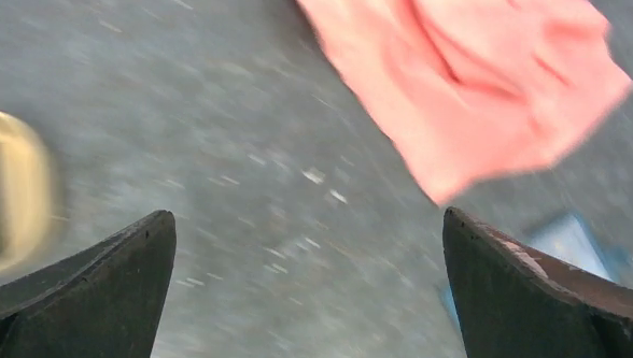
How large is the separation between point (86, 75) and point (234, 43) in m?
0.115

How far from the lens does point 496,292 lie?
0.106m

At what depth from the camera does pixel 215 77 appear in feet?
1.200

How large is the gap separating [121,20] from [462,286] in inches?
13.24

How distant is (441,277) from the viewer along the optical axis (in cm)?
37.3

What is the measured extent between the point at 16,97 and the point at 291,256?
22.8cm

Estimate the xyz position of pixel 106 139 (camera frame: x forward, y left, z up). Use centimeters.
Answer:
(33.5, 15.3, 2.9)

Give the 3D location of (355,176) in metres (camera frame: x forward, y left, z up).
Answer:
(0.376, -0.031, 0.002)

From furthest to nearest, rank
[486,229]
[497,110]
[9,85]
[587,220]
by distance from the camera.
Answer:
[587,220] > [497,110] > [9,85] > [486,229]

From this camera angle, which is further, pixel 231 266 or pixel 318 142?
pixel 318 142

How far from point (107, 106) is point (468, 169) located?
0.288 meters

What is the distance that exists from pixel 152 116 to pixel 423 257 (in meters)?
0.237

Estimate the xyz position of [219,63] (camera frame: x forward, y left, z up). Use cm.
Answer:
(37.0, 7.8, 9.2)

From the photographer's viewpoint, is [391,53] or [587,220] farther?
[587,220]

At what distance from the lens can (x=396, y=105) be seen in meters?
0.394

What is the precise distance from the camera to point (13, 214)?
1.001 ft

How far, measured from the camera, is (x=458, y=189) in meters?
0.394

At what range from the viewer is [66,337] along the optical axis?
0.083 m

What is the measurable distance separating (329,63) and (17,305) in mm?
344

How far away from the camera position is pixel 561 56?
0.440 m

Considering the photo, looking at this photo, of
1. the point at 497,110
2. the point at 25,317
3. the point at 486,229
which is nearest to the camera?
the point at 25,317

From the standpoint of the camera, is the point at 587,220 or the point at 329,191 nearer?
the point at 329,191

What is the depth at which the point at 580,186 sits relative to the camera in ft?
1.403
